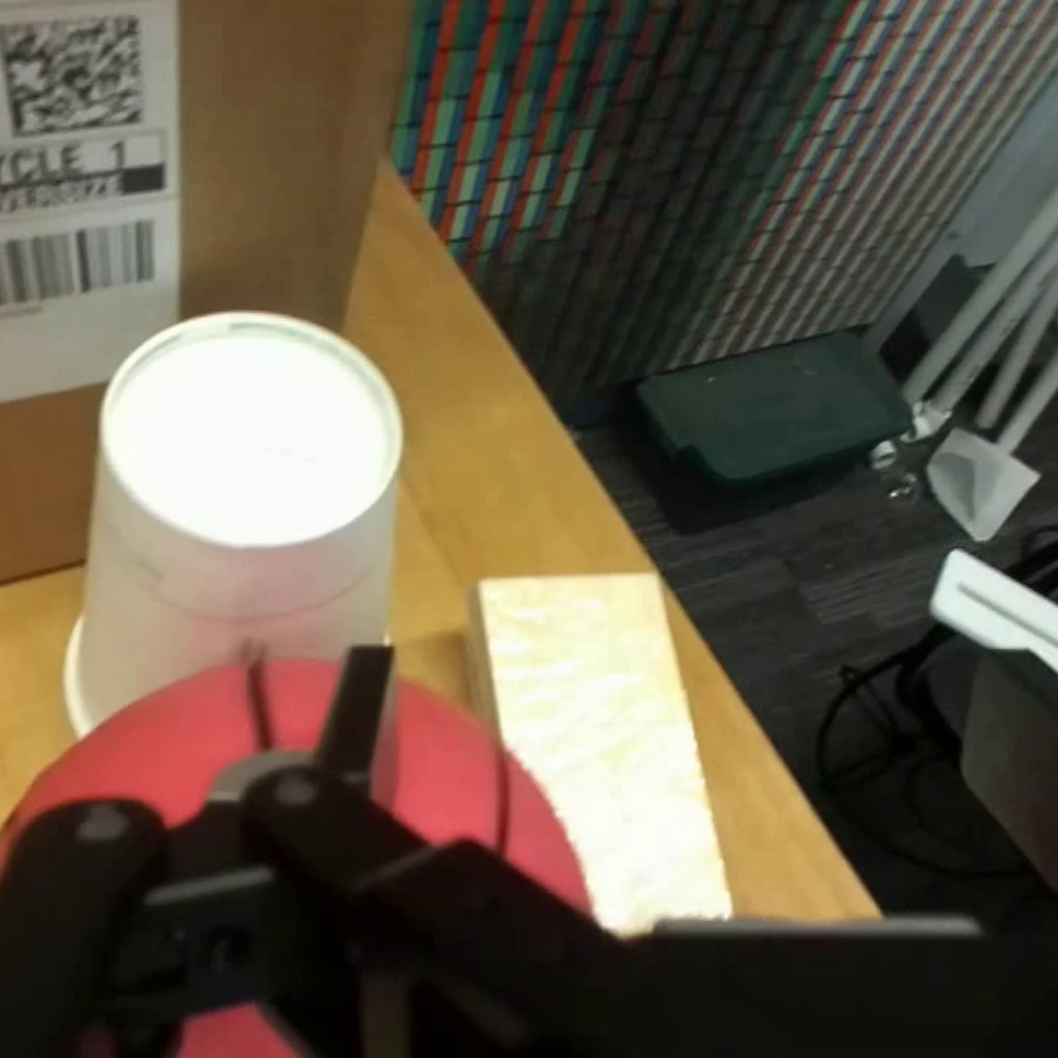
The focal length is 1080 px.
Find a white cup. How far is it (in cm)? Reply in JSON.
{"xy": [241, 523], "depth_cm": 21.1}
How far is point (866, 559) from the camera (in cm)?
160.9
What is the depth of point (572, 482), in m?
0.378
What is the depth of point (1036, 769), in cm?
14.3
